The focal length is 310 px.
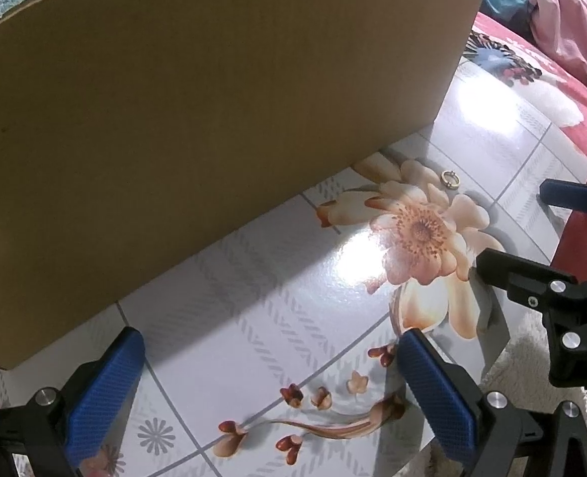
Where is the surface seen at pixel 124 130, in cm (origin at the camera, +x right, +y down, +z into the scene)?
(-4.0, -2.6, 6.3)

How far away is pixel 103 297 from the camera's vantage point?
0.105m

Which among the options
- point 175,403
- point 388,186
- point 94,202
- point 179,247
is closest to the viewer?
point 94,202

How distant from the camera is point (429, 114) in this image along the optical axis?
177 mm

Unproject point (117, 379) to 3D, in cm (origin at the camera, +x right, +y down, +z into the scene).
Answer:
(-5.6, 4.5, 8.1)

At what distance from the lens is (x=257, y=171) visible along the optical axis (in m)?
0.113

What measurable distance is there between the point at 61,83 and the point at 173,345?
9.8cm

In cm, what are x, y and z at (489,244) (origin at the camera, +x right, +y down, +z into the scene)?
(10.6, 0.2, 14.2)

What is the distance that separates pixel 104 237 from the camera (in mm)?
83

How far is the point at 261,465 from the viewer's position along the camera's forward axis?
0.087 metres

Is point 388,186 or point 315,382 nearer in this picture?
point 315,382

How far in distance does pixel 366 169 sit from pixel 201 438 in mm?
148

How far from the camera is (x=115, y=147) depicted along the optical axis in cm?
6.4

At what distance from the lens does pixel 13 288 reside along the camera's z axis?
0.067 metres

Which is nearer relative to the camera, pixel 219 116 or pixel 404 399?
pixel 219 116

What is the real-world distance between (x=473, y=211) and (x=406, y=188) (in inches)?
1.67

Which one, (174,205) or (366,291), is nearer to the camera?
(174,205)

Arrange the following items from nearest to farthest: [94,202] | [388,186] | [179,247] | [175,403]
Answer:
[94,202] < [175,403] < [179,247] < [388,186]

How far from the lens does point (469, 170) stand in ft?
0.558

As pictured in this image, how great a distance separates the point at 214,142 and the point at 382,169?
0.105 metres

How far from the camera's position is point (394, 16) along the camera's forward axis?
86mm

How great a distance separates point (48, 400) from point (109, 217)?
5.7 cm

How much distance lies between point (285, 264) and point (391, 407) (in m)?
0.073
